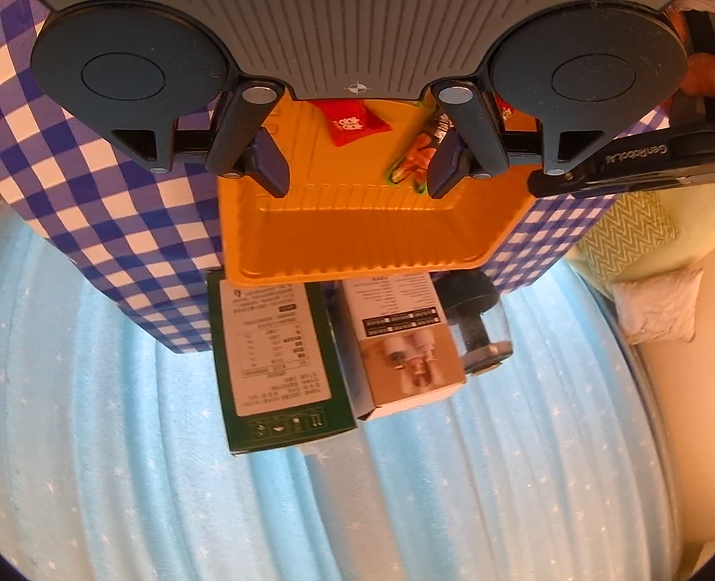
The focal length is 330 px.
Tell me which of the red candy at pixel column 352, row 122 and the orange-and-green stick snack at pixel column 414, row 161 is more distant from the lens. The orange-and-green stick snack.
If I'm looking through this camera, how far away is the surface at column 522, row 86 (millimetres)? 50mm.
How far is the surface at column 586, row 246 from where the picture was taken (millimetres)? 1049mm.
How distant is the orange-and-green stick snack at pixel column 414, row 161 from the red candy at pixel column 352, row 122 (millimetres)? 75mm.
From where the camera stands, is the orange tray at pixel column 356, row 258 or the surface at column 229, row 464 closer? The orange tray at pixel column 356, row 258.
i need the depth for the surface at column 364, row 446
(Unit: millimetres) 535mm.
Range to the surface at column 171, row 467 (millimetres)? 429mm.
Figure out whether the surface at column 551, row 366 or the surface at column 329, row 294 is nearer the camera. The surface at column 329, row 294.
